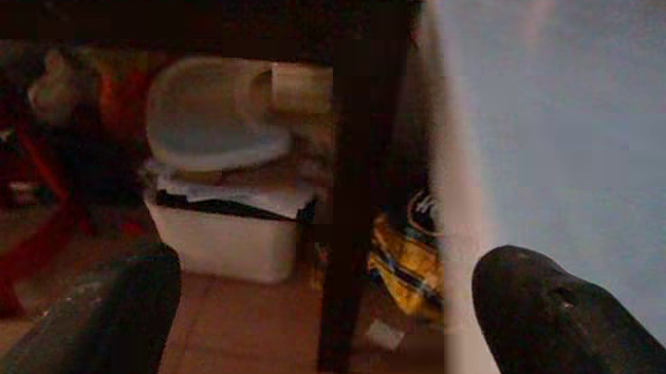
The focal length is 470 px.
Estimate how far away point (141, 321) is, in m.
0.08
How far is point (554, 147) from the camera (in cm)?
20.0
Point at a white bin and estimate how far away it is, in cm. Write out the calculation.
Pixel: (251, 248)
Endpoints: (158, 234), (295, 254)
Apparent size = √((295 − 158)² + (254 − 234)²) = 138 px
True size ≈ 27.5 cm
Distance from the camera = focal length × true size / apparent size = 470 × 27.5 / 138 = 93.7 cm
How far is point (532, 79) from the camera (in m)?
0.24
